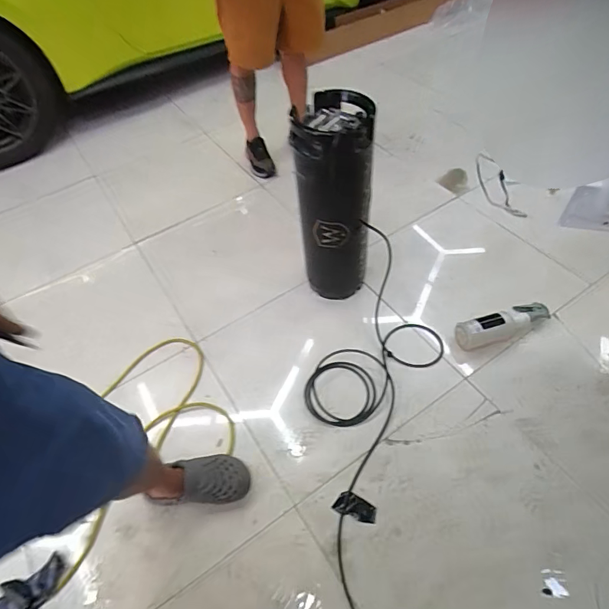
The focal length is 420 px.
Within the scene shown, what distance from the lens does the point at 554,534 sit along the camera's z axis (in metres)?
0.975

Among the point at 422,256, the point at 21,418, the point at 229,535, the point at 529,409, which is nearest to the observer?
the point at 21,418

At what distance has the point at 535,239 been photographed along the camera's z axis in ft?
4.446

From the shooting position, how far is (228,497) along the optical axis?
40.84 inches

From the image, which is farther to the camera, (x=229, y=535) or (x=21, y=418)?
(x=229, y=535)

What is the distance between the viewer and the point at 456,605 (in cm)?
89.8

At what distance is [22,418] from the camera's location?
49.1cm

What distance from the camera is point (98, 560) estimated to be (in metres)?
1.005

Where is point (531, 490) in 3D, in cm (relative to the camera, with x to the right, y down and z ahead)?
(56.3, 46.1, 103.0)

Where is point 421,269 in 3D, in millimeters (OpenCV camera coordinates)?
(410, -123, 1453)

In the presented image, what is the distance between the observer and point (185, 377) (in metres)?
1.315

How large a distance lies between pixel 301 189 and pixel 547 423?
37.24 inches

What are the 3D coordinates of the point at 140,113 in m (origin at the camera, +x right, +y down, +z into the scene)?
(-0.993, -1.154, 2.508)

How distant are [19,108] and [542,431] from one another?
9.060 feet

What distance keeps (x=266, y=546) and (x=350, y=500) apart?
234 millimetres

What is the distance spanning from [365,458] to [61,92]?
7.965ft

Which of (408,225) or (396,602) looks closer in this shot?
(396,602)

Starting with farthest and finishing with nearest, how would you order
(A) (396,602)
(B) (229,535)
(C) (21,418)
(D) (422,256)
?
(D) (422,256) → (B) (229,535) → (A) (396,602) → (C) (21,418)

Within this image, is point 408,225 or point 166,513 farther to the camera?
point 408,225

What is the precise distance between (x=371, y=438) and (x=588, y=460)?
558mm

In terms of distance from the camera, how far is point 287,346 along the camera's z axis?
4.414 feet

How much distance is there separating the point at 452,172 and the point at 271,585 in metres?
1.629

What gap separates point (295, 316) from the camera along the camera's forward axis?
142.9 cm
